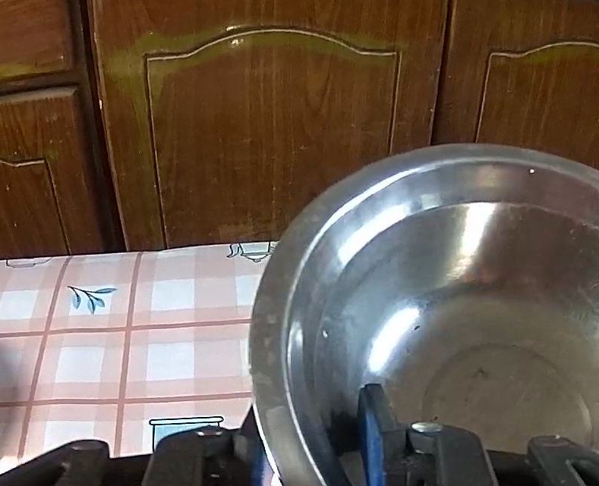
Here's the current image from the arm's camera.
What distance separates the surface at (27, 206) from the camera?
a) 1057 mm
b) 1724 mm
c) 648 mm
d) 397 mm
c

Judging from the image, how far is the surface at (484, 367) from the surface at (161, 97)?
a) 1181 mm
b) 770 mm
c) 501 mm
c

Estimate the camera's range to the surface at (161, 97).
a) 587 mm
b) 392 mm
a

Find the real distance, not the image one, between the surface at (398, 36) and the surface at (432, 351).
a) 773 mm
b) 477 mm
b

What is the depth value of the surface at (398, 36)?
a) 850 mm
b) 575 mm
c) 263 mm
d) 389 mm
b

